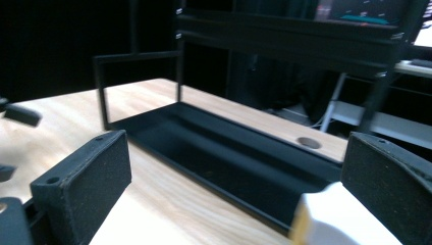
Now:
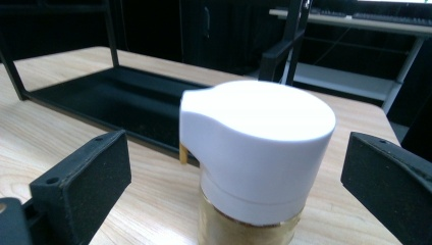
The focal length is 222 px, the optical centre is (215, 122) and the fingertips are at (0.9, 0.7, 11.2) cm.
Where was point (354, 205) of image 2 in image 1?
out of view
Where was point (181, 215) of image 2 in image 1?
out of view
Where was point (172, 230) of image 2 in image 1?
out of view
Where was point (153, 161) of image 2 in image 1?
[222, 211]
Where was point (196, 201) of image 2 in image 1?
out of view
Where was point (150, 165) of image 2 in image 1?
[219, 216]
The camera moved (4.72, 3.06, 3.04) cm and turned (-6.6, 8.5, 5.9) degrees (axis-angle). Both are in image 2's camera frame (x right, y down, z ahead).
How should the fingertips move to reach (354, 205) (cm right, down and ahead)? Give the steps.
Match in image 1: out of view, so can't triangulate
Depth by eye: about 24.9 cm
Right of the camera = (x - centre x) * depth / focal length = (354 - 215) * 24.9 / 222 = 15.6 cm
Down from the camera = (y - centre y) * depth / focal length = (205 - 122) * 24.9 / 222 = 9.3 cm
Offset = (right, down, depth) - fingertips = (15.6, 9.3, 24.9) - (0.9, 0.7, 11.2) = (14.7, 8.6, 13.7) cm
Would the fingertips close on that exact spot? no
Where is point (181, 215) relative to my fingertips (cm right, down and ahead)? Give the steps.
Match in image 1: out of view, so can't triangulate
Depth by eye: about 21.6 cm
Right of the camera = (x - centre x) * depth / focal length = (181 - 215) * 21.6 / 222 = -3.3 cm
Down from the camera = (y - centre y) * depth / focal length = (215 - 122) * 21.6 / 222 = 9.0 cm
Offset = (right, down, depth) - fingertips = (-3.3, 9.0, 21.6) - (0.9, 0.7, 11.2) = (-4.2, 8.3, 10.4) cm
Would the fingertips close on that exact spot? no
